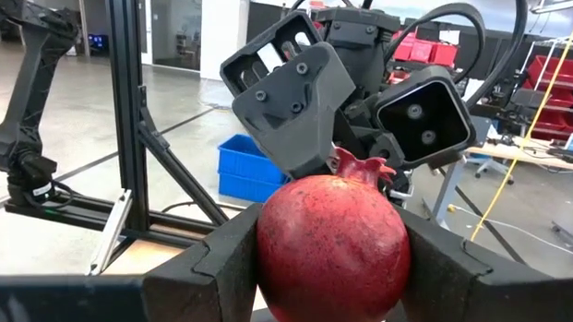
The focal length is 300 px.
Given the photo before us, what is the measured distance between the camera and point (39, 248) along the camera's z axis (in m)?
1.63

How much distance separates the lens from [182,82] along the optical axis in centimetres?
535.0

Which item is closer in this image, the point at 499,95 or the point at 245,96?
the point at 245,96

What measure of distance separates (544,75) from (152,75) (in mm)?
6121

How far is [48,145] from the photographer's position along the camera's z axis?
287.6 cm

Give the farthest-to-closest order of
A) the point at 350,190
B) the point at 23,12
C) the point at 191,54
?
1. the point at 191,54
2. the point at 23,12
3. the point at 350,190

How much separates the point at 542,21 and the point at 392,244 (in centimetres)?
578.3

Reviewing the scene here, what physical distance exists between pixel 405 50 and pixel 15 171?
194.6cm

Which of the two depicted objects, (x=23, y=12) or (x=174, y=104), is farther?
(x=174, y=104)

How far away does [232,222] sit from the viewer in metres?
0.09

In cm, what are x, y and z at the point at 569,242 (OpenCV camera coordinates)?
(239.1, 68.5, 243.8)

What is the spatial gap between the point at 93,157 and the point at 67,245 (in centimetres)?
132.7

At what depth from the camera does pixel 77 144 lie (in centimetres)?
298.5

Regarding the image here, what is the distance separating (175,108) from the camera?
4229 mm

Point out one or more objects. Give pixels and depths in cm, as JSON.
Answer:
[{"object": "dark red pomegranate", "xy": [331, 250], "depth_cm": 7.2}]

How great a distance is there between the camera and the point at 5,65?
4.55 metres

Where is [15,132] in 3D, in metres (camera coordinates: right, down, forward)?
(-0.505, -0.053, 0.553)

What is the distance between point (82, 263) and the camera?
1572 mm
